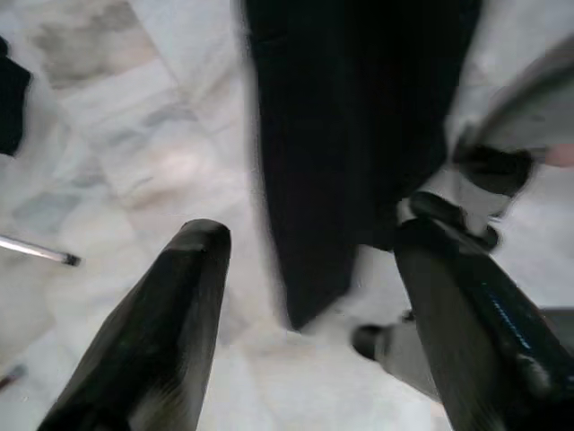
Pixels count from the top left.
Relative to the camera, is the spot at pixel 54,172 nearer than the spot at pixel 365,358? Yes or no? no
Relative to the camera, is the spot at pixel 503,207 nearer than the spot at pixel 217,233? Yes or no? no
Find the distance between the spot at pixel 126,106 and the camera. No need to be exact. 93 centimetres
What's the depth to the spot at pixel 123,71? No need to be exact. 95 centimetres
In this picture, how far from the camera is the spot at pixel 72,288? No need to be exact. 83 centimetres
